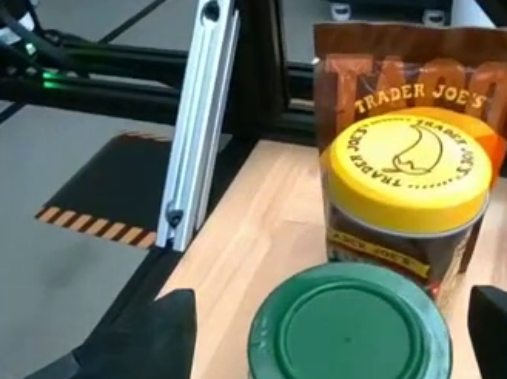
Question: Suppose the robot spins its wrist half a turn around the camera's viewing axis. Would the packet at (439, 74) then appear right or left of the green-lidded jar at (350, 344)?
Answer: Left.

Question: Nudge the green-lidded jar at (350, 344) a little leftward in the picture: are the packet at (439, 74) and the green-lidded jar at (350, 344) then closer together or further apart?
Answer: Further apart.

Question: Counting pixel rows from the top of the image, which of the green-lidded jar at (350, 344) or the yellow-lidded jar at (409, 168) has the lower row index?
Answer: The yellow-lidded jar.

